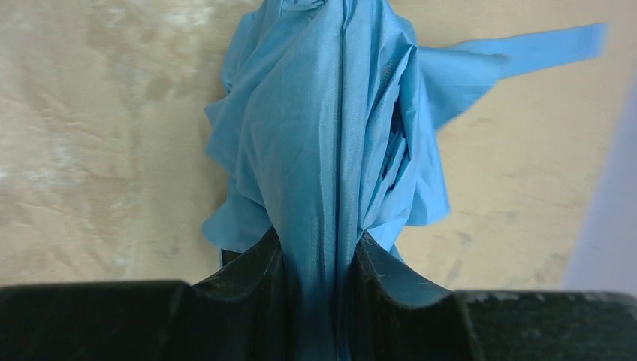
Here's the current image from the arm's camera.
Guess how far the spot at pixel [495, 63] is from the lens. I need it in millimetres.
Looks like 261 mm.
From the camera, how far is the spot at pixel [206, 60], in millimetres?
That's 166 mm.
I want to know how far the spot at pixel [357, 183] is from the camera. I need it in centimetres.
The depth is 9.5 cm.
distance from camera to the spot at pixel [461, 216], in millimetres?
That's 314 mm.
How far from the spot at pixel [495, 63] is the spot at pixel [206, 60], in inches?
8.7 in or so.
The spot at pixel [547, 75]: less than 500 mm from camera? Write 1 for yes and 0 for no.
1
